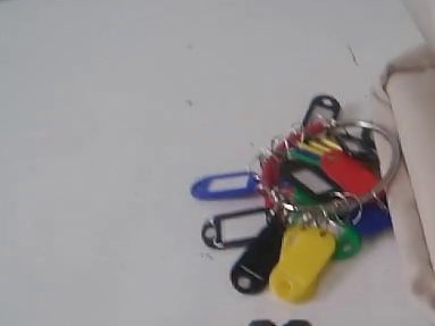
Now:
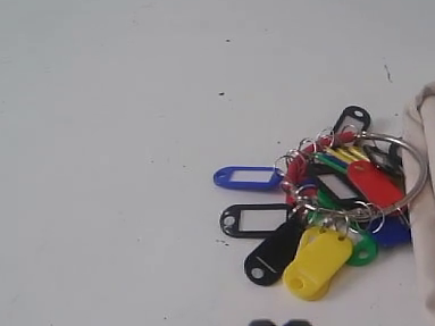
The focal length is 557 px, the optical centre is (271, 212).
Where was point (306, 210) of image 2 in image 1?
[284, 210]
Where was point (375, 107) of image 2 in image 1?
[343, 93]
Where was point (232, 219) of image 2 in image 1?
[213, 231]
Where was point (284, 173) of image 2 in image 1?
[259, 175]
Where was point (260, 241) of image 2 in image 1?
[243, 249]
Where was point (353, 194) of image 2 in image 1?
[329, 187]
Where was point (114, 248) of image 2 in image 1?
[97, 278]
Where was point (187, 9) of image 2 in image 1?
[150, 24]
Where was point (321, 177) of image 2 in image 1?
[296, 174]
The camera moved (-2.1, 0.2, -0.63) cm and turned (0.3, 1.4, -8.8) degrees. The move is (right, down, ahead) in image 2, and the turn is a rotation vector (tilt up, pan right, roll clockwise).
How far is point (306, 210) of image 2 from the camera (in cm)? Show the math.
In image 1: (284, 210)
Lens distortion: small
With the camera's turn undone = (284, 210) rotated by (-0.3, -1.4, 8.8) degrees = (270, 214)
Disparity in x = 270 − 306 = -36 px
Pixels from centre = 270 − 271 = -1 px
Depth = (focal length × move right − pixels from centre × move ahead) ÷ disparity = (557 × (-2.1) − (-1) × (-0.63)) ÷ (-36) = (-1169.7 − 0.63) ÷ (-36) = -1170.33 ÷ (-36) = 32.5 cm
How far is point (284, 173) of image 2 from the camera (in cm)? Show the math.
In image 1: (259, 175)
Lens distortion: small
With the camera's turn undone = (259, 175) rotated by (-0.3, -1.4, 8.8) degrees = (251, 175)
Disparity in x = 251 − 284 = -33 px
Pixels from centre = 251 − 271 = -20 px
Depth = (focal length × move right − pixels from centre × move ahead) ÷ disparity = (557 × (-2.1) − (-20) × (-0.63)) ÷ (-33) = (-1169.7 − 12.6) ÷ (-33) = -1182.3 ÷ (-33) = 35.8 cm
